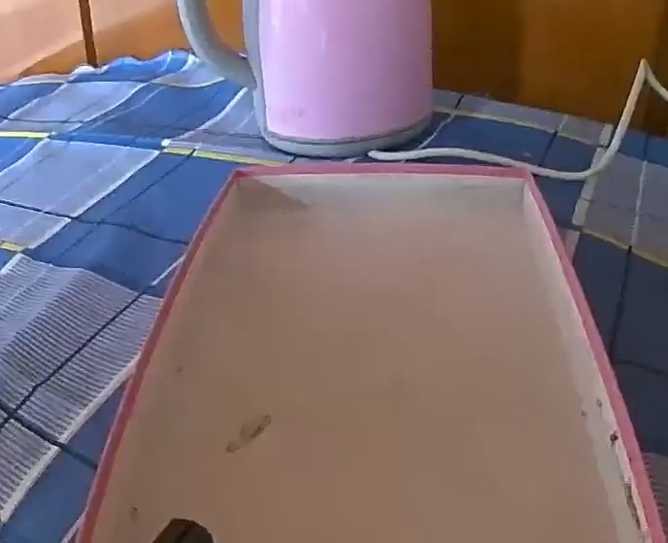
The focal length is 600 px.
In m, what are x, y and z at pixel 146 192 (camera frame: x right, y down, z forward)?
(-0.145, -0.062, 0.440)

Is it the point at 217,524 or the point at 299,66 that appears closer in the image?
the point at 217,524

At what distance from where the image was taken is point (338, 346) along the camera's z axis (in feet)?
0.914

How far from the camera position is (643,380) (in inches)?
9.91

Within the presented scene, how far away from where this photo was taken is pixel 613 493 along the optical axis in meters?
0.191

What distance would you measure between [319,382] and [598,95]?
0.424 metres

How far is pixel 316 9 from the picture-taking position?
0.402m

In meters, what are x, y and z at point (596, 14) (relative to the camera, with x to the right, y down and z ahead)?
(0.229, -0.248, 0.480)

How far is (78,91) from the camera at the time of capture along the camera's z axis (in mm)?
712

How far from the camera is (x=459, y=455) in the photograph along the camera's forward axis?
0.222 m

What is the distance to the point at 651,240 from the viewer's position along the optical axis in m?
0.350

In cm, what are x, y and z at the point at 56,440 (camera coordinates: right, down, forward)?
(-13.0, 7.1, 24.4)

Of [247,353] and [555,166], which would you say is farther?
[555,166]

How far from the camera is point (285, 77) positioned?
0.435 meters

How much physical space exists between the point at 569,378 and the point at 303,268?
6.14 inches

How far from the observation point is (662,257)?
1.097ft

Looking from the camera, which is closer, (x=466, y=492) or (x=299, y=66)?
(x=466, y=492)

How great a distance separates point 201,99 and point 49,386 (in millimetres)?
403

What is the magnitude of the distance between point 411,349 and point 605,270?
13.7cm

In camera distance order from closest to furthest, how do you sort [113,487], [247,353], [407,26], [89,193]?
[113,487] → [247,353] → [407,26] → [89,193]

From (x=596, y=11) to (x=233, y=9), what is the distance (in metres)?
0.414

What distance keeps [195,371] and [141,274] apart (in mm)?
105

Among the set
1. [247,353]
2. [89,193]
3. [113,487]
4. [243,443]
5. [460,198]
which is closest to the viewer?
[113,487]
